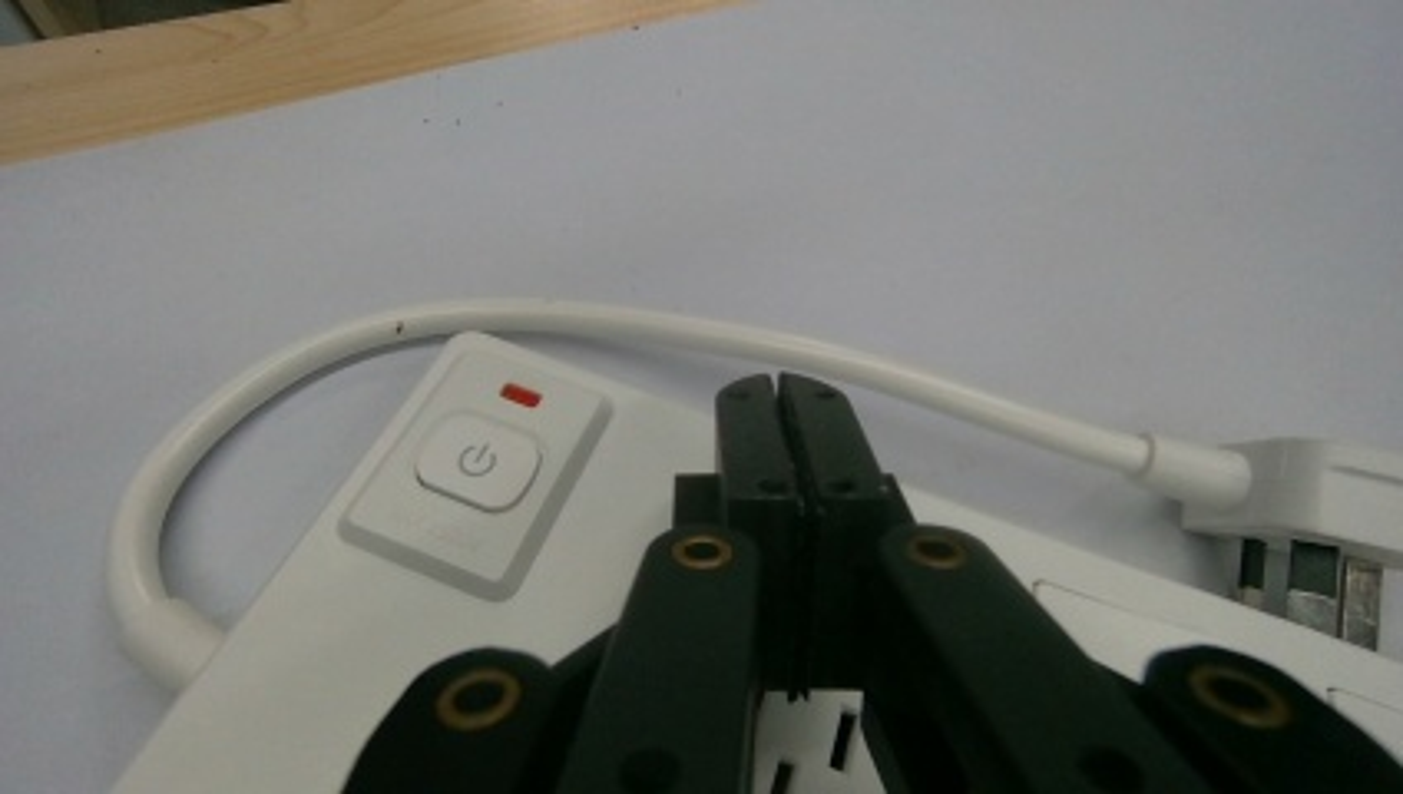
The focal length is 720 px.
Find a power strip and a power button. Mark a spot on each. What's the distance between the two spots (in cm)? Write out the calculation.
Power strip: pixel (471, 550), depth ≈ 10.4 cm
Power button: pixel (481, 458), depth ≈ 11.2 cm
Offset across the image ≈ 1.3 cm
Depth offset = 11.2 - 10.4 = 0.8 cm
Straight-line distance = √(offset across the image² + depth offset²) = √(1.3² + 0.8²) = 1.5 cm
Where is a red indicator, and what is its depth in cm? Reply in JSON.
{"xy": [514, 392], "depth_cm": 12.0}
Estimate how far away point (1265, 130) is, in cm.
23.5
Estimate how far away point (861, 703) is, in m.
0.081
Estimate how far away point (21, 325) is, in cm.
15.1
